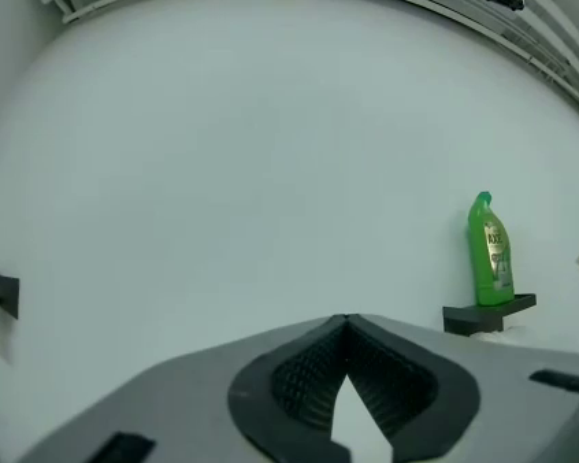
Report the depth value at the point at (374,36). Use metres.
0.508 metres
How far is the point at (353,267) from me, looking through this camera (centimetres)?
32.6 centimetres
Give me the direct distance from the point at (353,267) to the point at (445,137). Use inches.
16.4 inches
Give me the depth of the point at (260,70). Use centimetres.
44.5 centimetres
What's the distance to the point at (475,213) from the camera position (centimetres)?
29.4 centimetres
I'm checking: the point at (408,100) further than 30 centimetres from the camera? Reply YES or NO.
YES
